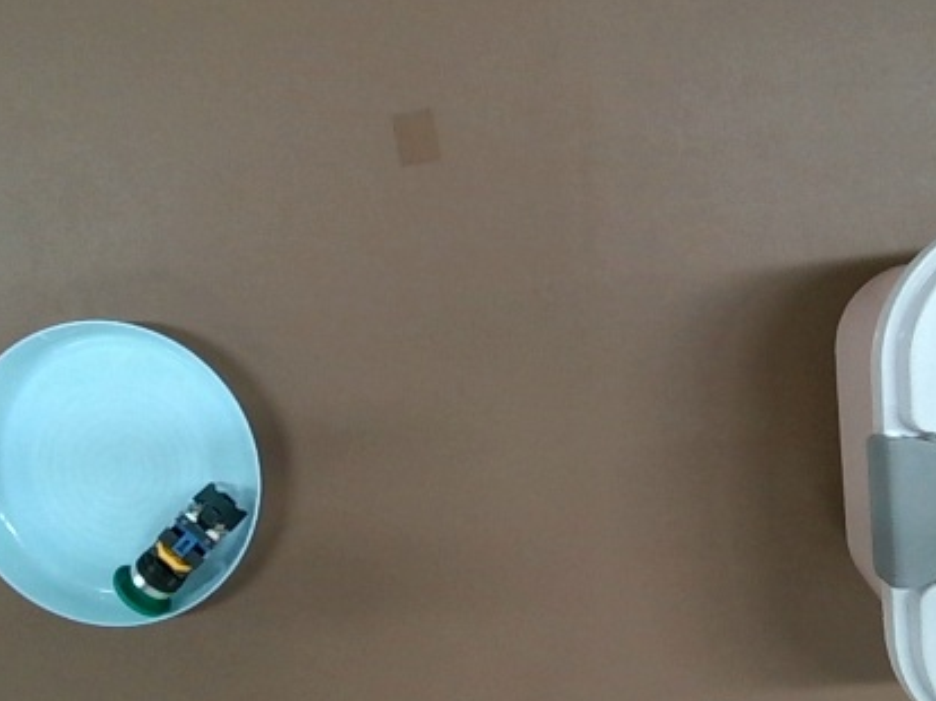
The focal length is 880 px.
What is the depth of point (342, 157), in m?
0.504
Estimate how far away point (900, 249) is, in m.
0.498
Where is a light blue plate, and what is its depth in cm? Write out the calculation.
Position in the image: (98, 423)
Edges: (106, 322), (106, 625)
Size in the image = 625 - 322 = 303 px
Actual size ≈ 18.5 cm
Distance from the camera = focal length × actual size / size in the image = 880 × 18.5 / 303 = 53.7 cm
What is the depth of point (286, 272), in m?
0.515
